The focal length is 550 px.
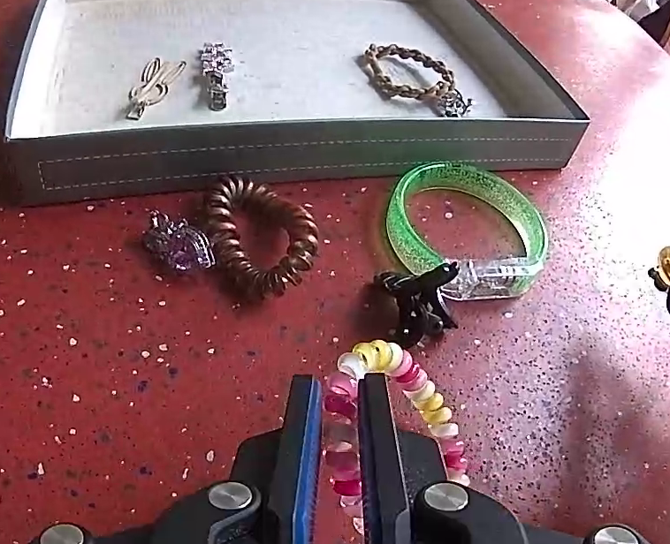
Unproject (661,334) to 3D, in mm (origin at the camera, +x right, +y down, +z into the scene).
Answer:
(160, 32, 233)

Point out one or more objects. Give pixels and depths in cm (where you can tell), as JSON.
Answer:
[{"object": "jewelled clip", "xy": [212, 73], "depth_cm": 27.1}, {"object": "pink-and-yellow bead bracelet", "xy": [429, 406]}, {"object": "purple charm", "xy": [181, 245], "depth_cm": 19.7}, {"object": "grey tray", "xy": [292, 154], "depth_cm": 23.0}, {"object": "coiled brown hair tie", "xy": [261, 238]}, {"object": "braided brown bracelet", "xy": [415, 73]}]

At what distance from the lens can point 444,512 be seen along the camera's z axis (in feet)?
0.248

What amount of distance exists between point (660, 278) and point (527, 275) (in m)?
0.058

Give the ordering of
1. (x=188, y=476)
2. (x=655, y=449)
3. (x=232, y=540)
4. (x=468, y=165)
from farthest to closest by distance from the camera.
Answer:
(x=468, y=165) → (x=655, y=449) → (x=188, y=476) → (x=232, y=540)

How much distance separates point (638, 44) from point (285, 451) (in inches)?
23.36

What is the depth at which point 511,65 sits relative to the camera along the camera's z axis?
1.069 ft

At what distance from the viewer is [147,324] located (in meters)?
0.188

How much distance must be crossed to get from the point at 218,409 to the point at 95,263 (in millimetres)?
77

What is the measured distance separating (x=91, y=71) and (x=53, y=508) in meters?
0.231

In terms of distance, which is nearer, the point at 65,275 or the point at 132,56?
the point at 65,275

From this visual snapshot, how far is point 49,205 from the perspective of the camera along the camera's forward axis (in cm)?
21.1

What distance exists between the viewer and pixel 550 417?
19.5 centimetres

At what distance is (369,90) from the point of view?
299mm

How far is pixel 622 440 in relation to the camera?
0.634ft

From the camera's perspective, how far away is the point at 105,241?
0.205 metres

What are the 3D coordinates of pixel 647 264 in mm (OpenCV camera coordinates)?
(171, -3, 264)

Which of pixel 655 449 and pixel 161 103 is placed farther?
pixel 161 103
